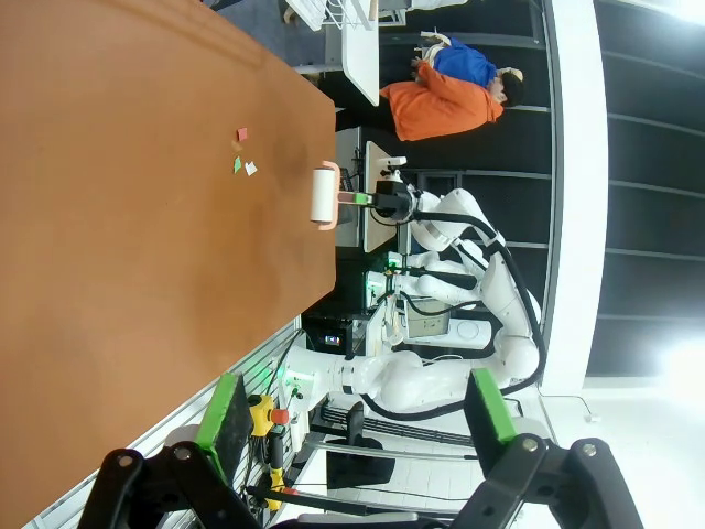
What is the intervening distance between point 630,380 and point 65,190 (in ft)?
14.031

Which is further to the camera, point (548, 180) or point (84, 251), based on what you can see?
point (548, 180)

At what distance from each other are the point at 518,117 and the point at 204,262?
3168mm

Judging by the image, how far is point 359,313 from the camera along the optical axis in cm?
222.1

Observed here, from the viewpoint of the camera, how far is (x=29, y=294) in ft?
0.884

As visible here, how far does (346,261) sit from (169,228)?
186.5 cm

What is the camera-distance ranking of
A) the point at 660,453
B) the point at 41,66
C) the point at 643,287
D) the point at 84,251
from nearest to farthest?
the point at 41,66
the point at 84,251
the point at 660,453
the point at 643,287

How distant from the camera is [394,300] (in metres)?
2.660

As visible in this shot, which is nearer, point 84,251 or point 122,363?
point 84,251

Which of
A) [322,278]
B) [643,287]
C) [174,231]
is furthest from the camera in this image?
[643,287]

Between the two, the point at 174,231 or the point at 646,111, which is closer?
the point at 174,231

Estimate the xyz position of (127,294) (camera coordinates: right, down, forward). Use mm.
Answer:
(-253, 27, 401)

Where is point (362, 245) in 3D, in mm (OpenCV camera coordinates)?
(65, -153, 2423)

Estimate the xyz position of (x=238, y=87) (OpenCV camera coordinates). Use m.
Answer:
(-0.189, -0.303, 0.598)

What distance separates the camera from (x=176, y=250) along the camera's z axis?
48.8 cm

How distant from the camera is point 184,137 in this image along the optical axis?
481mm

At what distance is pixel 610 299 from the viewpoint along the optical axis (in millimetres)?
3083

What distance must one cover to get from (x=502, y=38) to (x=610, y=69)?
39.63 inches

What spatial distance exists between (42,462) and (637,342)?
4.198 metres

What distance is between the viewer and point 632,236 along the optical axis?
292.0 centimetres

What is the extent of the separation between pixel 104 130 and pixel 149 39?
0.139 metres

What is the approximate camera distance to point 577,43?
8.622 feet

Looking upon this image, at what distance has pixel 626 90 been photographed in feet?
8.657
